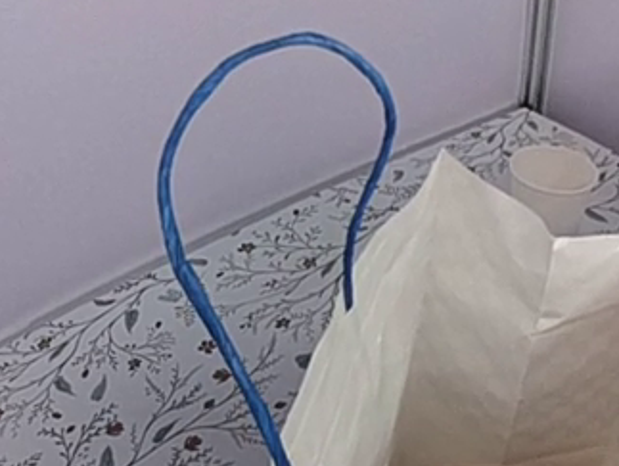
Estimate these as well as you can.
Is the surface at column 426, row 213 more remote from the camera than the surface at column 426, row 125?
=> No
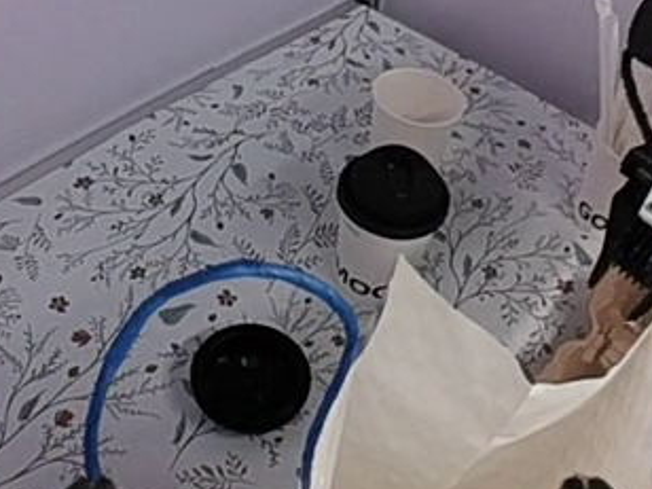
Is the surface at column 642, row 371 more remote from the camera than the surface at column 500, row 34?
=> No
